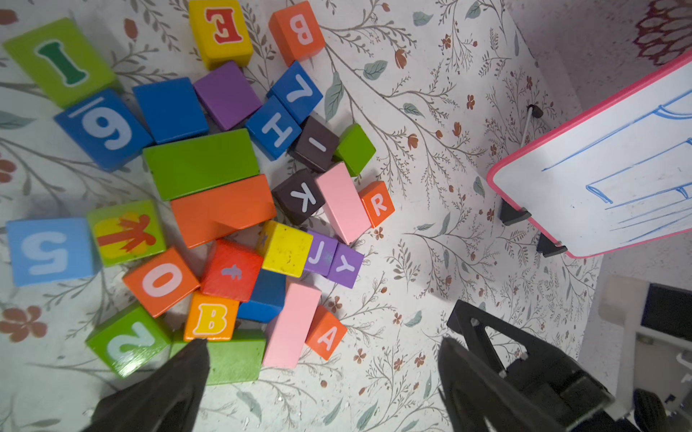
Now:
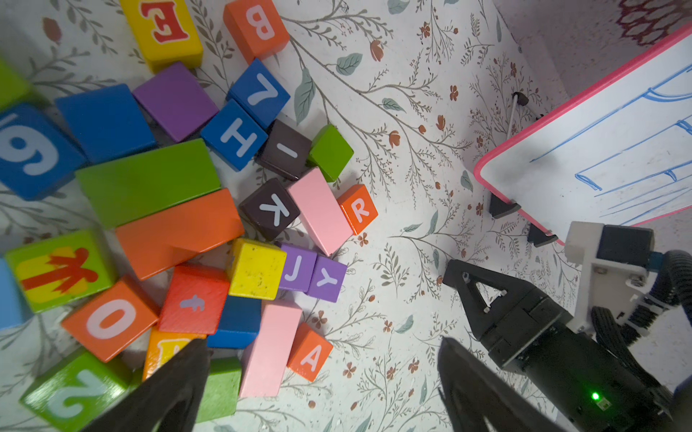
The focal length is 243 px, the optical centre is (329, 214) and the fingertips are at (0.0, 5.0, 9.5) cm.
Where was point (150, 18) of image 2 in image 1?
[212, 22]
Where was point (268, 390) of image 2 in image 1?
[287, 363]
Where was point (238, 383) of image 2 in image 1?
[262, 353]
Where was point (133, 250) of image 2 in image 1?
[183, 221]
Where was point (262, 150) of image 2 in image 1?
[296, 143]
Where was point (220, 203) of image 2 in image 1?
[257, 187]
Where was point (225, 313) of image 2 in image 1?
[257, 284]
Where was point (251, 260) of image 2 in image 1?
[283, 238]
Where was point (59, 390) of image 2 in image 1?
[116, 337]
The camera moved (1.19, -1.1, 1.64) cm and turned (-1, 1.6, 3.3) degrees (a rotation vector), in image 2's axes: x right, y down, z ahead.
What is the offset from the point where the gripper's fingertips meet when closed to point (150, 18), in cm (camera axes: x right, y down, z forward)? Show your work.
Match in image 1: (212, 22)
Lens distortion: small
With the camera's turn undone = (212, 22) rotated by (1, -1.6, -3.3) degrees = (190, 20)
Disparity in x = 190 - 150 = 40 px
Pixels from centre = 190 - 329 = -139 px
Depth = (focal length × move right - pixels from centre × move ahead) / disparity = (243 × 1.19 - (-139) × 1.64) / 40 = (289.17 - (-227.96)) / 40 = 517.13 / 40 = 12.9 cm
Right of the camera ≈ -9.5 cm
Down from the camera ≈ -9.8 cm
From the fingertips = (right, down, depth) - fingertips = (-9.5, -9.8, 12.9) - (0.0, 5.0, 9.5) = (-9.5, -14.8, 3.4) cm
Between the fingers? no
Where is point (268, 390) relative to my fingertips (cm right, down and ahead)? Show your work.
Match in image 1: (287, 363)
Lens distortion: small
With the camera's turn undone = (287, 363) rotated by (1, -1.6, -3.3) degrees = (289, 360)
Disparity in y = 360 - 390 = -30 px
Pixels from centre = 360 - 214 = 146 px
Depth = (focal length × move down - pixels from centre × move ahead) / disparity = (243 × (-1.1) - 146 × 1.64) / (-30) = (-267.3 - 239.44) / (-30) = -506.74 / (-30) = 16.9 cm
Right of the camera ≈ -4.2 cm
Down from the camera ≈ 11.6 cm
From the fingertips = (right, down, depth) - fingertips = (-4.2, 11.6, 16.9) - (0.0, 5.0, 9.5) = (-4.2, 6.6, 7.4) cm
Between the fingers? no
